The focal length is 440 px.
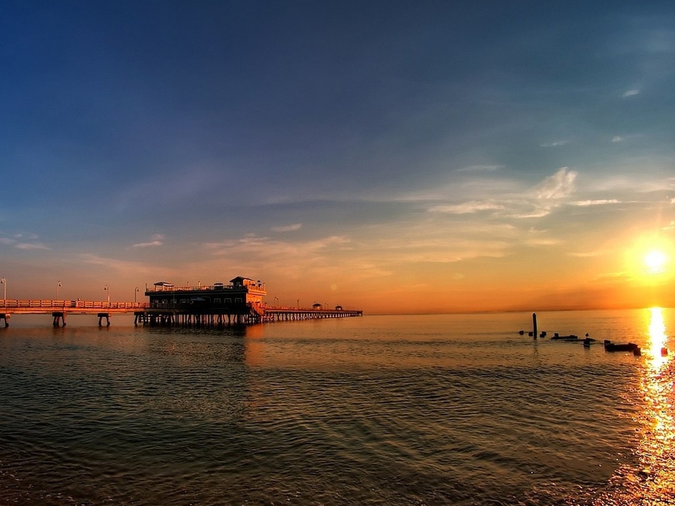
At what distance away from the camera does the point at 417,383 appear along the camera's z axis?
23.4 meters

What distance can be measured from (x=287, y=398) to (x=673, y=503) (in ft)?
42.4

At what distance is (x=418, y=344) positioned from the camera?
5195cm

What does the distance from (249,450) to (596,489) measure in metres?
7.89

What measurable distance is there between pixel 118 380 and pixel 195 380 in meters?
4.00

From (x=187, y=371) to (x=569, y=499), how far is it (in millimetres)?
22662

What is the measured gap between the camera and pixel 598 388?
76.0ft

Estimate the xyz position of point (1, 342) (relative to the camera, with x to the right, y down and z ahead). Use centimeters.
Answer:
(-3594, 986, 4270)

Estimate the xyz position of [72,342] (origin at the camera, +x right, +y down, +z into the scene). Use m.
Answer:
(-29.88, 10.35, 45.61)

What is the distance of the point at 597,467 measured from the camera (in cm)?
1096

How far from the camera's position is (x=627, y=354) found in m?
41.1

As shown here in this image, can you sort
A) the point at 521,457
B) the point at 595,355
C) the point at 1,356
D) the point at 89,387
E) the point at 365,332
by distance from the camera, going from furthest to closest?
1. the point at 365,332
2. the point at 595,355
3. the point at 1,356
4. the point at 89,387
5. the point at 521,457

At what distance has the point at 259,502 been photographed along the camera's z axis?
8.09m

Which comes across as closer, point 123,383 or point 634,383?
point 123,383

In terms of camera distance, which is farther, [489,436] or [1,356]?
[1,356]

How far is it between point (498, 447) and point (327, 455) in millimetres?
4755

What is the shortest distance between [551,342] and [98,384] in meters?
51.4

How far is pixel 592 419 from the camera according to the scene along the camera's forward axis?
1613 cm

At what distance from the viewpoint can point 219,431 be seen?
12917 millimetres

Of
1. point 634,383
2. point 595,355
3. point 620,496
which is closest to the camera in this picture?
point 620,496

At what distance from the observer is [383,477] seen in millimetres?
9782

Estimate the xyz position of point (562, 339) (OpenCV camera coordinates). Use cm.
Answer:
(2774, 1164, 5866)

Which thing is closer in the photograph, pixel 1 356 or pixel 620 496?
pixel 620 496
